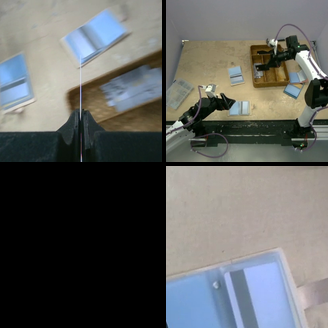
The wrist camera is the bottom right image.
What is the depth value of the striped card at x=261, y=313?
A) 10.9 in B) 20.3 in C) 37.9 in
A
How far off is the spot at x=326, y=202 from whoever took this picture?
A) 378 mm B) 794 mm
A
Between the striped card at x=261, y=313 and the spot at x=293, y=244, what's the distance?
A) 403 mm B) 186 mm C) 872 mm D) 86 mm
D
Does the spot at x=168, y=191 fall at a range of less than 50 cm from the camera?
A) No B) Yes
B
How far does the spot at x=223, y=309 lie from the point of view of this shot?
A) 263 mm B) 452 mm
A
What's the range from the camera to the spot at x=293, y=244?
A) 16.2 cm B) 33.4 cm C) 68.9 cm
B
